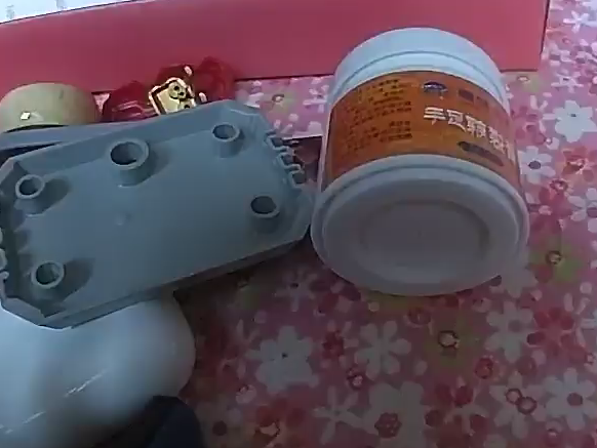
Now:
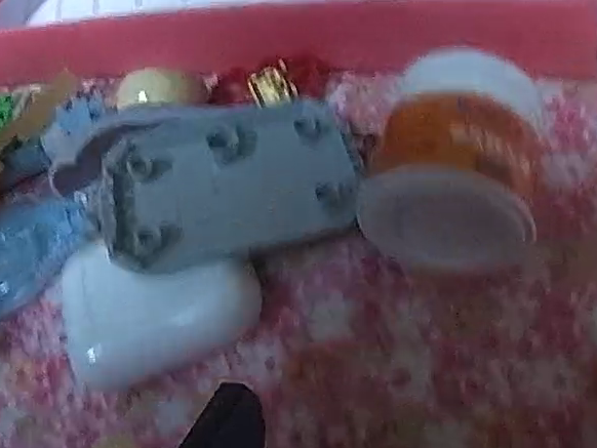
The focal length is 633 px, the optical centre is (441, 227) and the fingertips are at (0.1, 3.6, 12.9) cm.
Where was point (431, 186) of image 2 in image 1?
[408, 179]
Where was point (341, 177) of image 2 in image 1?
[278, 188]
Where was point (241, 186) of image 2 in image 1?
[156, 206]
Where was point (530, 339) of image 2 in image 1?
[532, 357]
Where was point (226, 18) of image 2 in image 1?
[118, 22]
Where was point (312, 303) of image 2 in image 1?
[258, 346]
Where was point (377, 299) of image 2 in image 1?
[338, 332]
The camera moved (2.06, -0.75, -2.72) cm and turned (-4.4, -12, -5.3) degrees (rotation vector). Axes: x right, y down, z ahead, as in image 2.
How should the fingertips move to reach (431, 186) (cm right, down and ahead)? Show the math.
Match in image 1: (408, 179)
Lens distortion: small
With the camera's turn undone = (408, 179) rotated by (4.4, 12, 5.3) degrees = (549, 132)
Disparity in x = 549 - 431 = 118 px
Pixels from centre = 549 - 441 = 108 px
Depth = (focal length * move right - pixels from centre * move ahead) / disparity = (633 * 2.06 - 108 * (-2.72)) / 118 = (1303.98 - (-293.76)) / 118 = 1597.74 / 118 = 13.5 cm
Right of the camera = (x - centre x) * depth / focal length = (431 - 441) * 13.5 / 633 = -0.2 cm
Down from the camera = (y - centre y) * depth / focal length = (186 - 227) * 13.5 / 633 = -0.9 cm
From the fingertips = (right, down, depth) - fingertips = (-0.2, -0.9, 13.5) - (0.1, 3.6, 12.9) = (-0.3, -4.5, 0.6) cm
Between the fingers? no
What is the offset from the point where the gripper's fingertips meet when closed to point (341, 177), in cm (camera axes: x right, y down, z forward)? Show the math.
Match in image 1: (278, 188)
Lens distortion: small
With the camera's turn undone = (278, 188) rotated by (4.4, 12, 5.3) degrees = (420, 132)
Disparity in x = 420 - 341 = 79 px
Pixels from centre = 420 - 441 = -21 px
Depth = (focal length * move right - pixels from centre * move ahead) / disparity = (633 * 2.06 - (-21) * (-2.72)) / 79 = (1303.98 - 57.12) / 79 = 1246.86 / 79 = 15.8 cm
Right of the camera = (x - centre x) * depth / focal length = (341 - 441) * 15.8 / 633 = -2.5 cm
Down from the camera = (y - centre y) * depth / focal length = (177 - 227) * 15.8 / 633 = -1.2 cm
From the fingertips = (right, down, depth) - fingertips = (-2.5, -1.2, 15.8) - (0.1, 3.6, 12.9) = (-2.6, -4.8, 2.9) cm
Between the fingers? no
